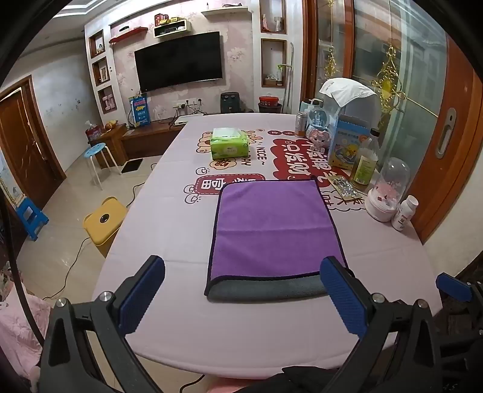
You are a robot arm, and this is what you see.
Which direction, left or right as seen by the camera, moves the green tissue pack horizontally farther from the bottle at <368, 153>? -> Left.
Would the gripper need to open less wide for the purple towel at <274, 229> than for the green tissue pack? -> No.
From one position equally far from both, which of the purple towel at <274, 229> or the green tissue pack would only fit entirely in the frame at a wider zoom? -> The purple towel.
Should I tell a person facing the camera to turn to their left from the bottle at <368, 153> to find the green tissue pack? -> No.
